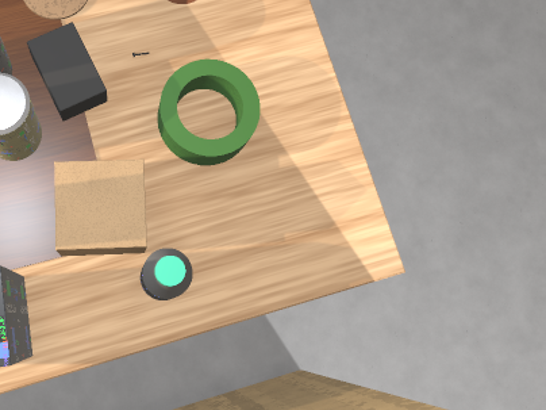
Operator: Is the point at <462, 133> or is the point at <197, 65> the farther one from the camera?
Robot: The point at <462, 133>
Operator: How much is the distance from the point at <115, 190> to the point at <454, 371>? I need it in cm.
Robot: Approximately 110.6cm
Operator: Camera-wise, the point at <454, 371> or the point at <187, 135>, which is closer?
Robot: The point at <187, 135>
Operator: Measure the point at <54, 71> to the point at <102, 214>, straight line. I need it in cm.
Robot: Approximately 18.1cm
